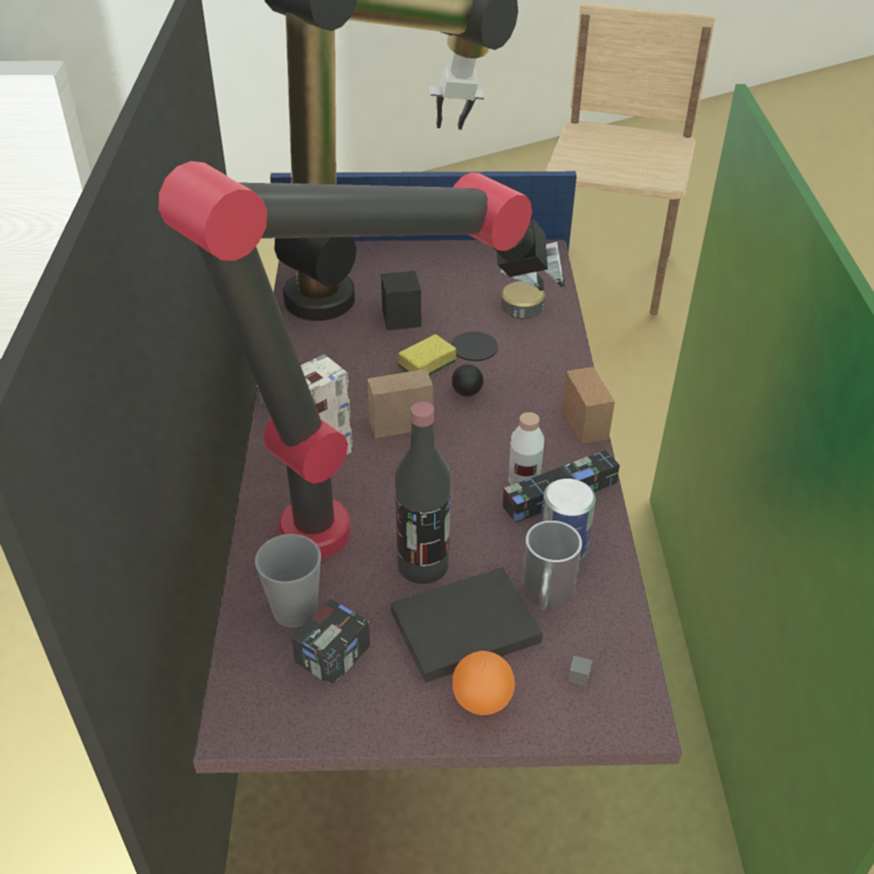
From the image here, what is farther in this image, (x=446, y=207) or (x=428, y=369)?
(x=428, y=369)

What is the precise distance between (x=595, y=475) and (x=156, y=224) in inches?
30.33

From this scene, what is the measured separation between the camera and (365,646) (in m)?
1.386

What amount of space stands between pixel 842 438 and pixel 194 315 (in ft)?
3.544

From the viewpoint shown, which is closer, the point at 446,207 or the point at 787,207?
the point at 446,207

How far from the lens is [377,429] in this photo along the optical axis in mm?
1705

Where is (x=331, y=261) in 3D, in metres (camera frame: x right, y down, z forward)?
(-0.197, -0.328, 1.903)

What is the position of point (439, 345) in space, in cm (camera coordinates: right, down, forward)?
(0.4, -16.7, 186.1)

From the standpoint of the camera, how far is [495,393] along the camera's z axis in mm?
1809

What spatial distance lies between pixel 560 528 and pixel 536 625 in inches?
5.62

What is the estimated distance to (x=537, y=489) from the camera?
1.569 m

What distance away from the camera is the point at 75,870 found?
1997 mm

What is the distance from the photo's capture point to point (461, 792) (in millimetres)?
2127

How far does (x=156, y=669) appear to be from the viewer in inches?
58.45

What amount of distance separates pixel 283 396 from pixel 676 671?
1.421 meters

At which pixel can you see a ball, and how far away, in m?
(467, 380), 1.763 m

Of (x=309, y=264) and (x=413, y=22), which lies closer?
(x=413, y=22)

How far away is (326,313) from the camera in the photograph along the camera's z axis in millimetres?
1958
